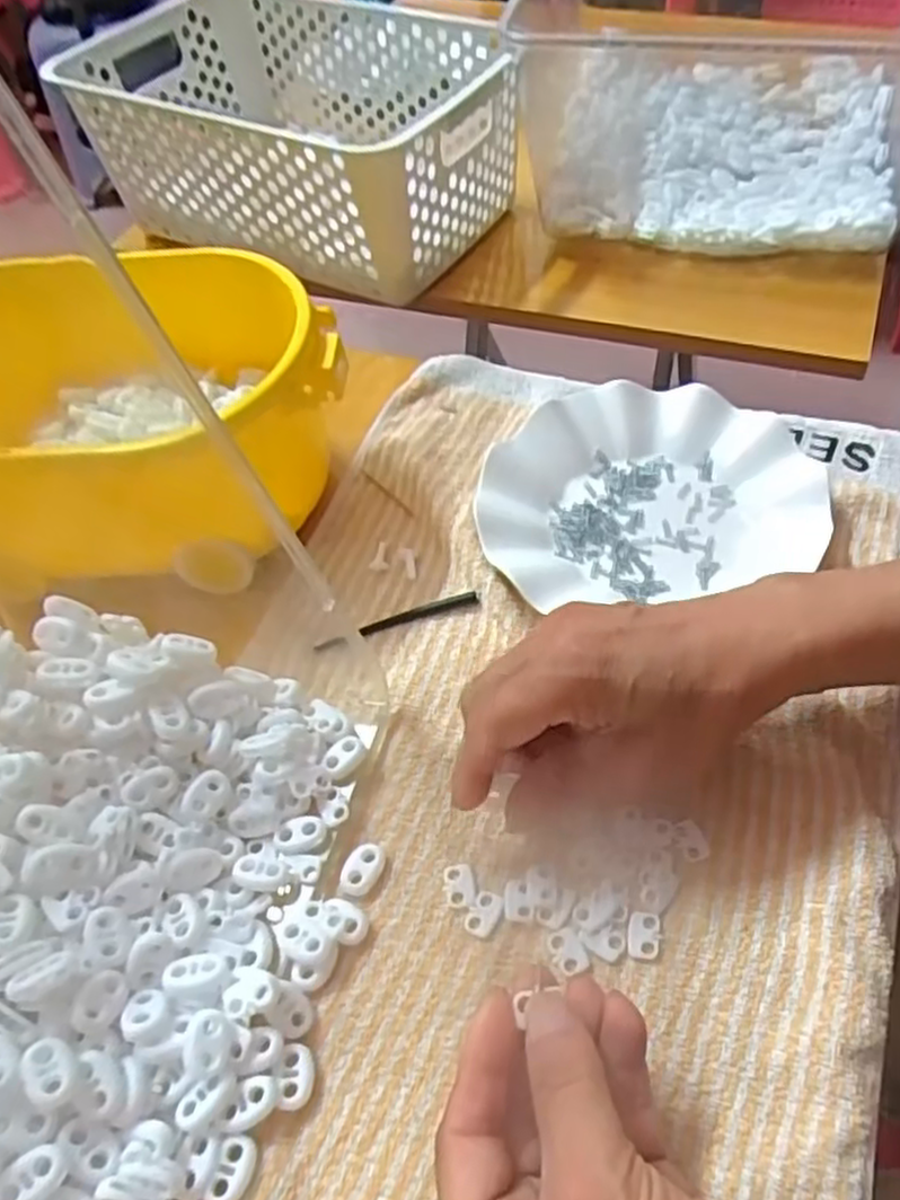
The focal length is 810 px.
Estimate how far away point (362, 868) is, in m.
0.34
